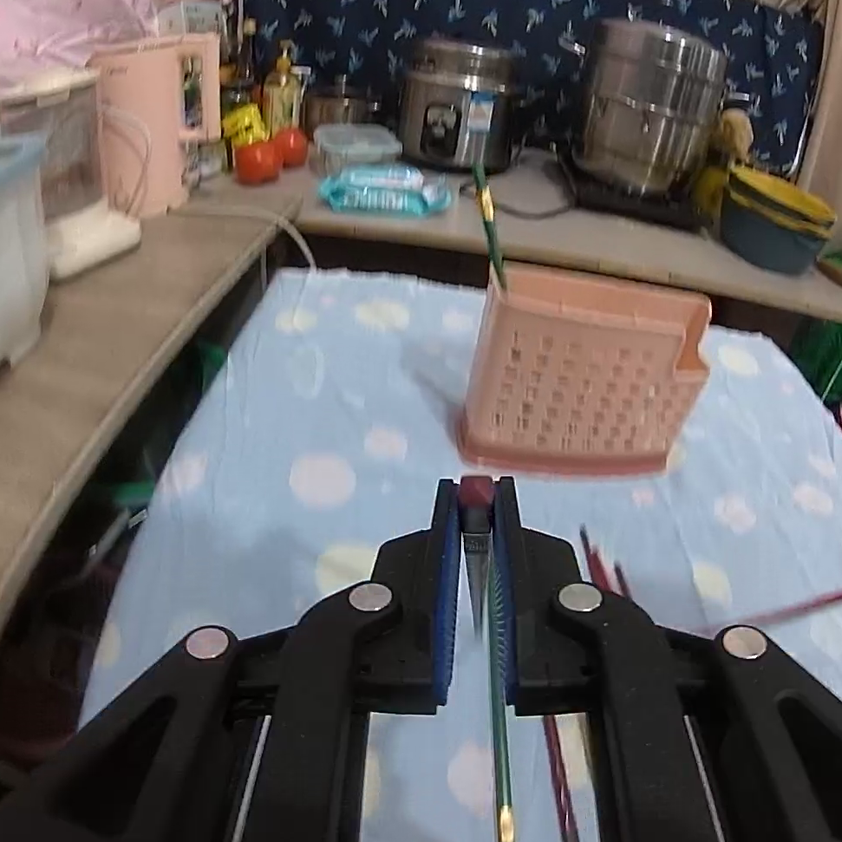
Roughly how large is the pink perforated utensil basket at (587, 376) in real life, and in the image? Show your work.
Physical size ≈ 15.9 cm
Opposite edges: (572, 473), (604, 277)
Apparent size = √((604 − 572)² + (473 − 277)²) = 199 px
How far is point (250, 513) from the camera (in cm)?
33.7
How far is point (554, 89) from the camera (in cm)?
116.6
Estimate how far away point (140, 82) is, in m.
0.515
